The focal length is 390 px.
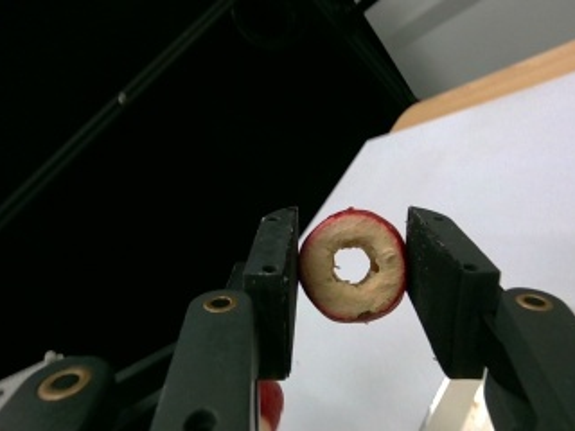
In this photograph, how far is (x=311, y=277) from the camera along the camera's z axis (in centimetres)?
8.4

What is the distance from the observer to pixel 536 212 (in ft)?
0.816

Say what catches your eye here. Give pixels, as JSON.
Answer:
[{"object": "cored red fruit ring", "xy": [353, 264]}]

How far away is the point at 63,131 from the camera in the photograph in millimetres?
1079

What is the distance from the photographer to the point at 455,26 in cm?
133.4

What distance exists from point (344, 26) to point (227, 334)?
1420mm

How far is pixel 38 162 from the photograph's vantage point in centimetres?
105.9

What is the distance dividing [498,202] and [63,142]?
43.58 inches

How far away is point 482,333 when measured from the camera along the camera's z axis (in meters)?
0.068

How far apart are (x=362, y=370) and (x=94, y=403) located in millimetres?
255

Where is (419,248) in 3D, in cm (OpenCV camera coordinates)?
(3.0, 0.8, 8.8)

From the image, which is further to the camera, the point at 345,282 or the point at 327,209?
the point at 327,209

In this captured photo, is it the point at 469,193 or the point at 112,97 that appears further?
the point at 112,97

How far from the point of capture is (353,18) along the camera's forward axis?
51.08 inches

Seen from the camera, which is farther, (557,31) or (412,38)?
(412,38)

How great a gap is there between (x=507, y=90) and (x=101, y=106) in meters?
1.046

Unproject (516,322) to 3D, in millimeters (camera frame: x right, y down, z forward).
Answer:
(36, 17, 58)

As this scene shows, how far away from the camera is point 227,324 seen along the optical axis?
0.210ft
